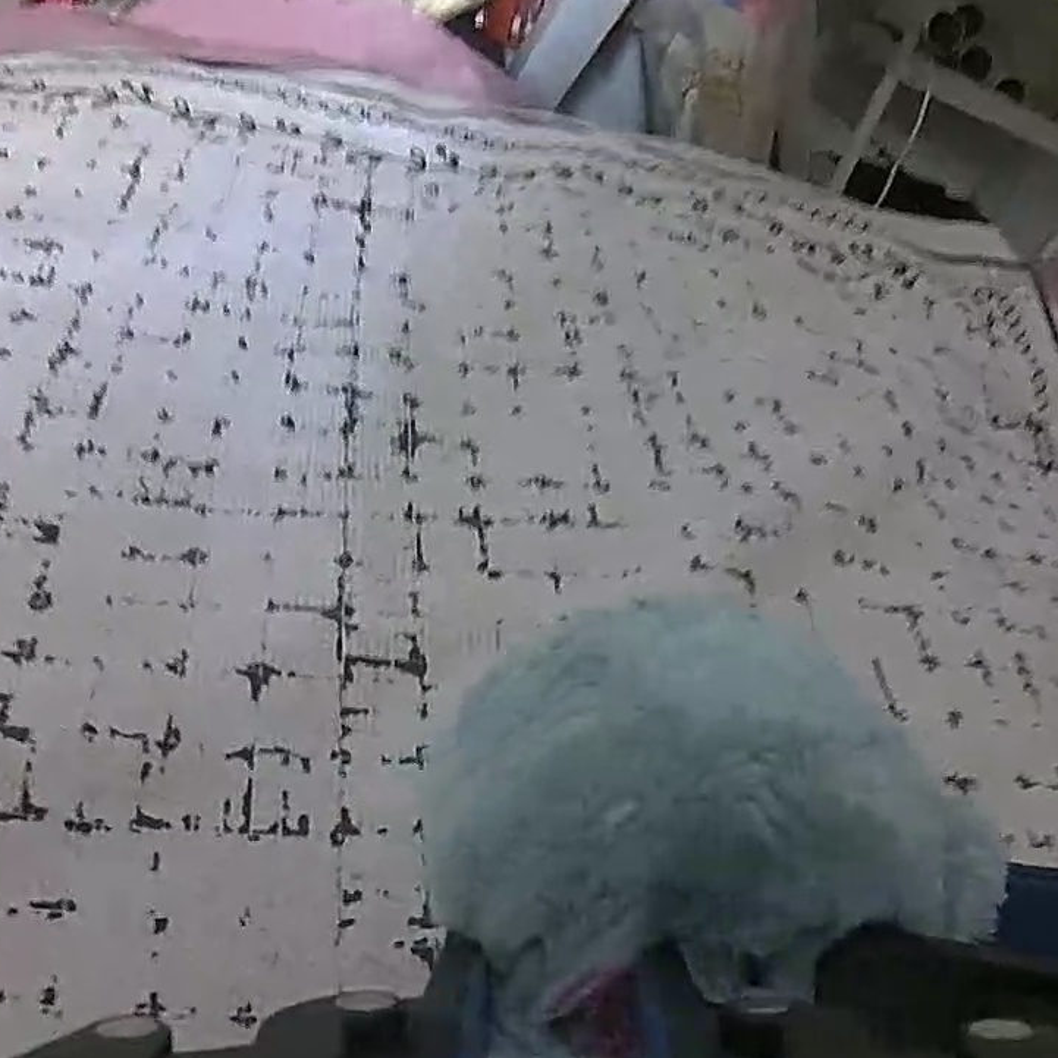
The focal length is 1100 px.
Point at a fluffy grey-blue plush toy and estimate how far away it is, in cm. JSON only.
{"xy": [662, 771], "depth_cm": 13.5}
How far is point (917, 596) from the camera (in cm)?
35.6
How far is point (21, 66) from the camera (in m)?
0.422
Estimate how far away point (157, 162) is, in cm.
40.2
